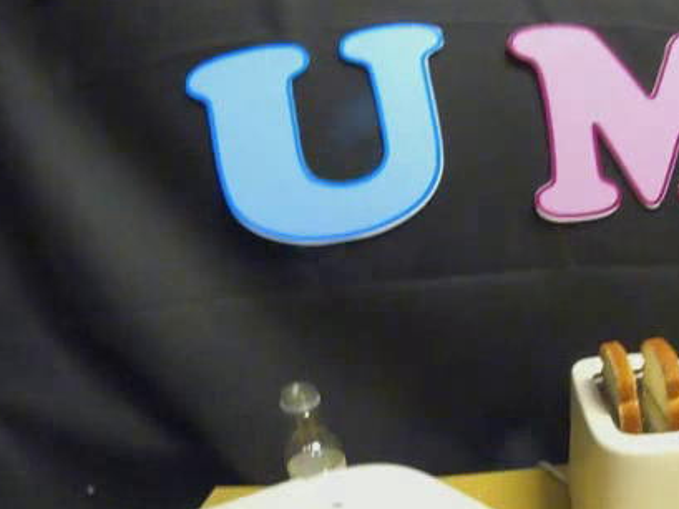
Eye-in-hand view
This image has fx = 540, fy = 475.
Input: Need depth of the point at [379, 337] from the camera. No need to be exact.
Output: Around 26 inches.
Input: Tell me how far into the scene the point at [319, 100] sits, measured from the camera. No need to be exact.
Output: Around 25 inches.
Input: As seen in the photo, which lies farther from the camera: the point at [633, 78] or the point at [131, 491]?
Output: The point at [131, 491].
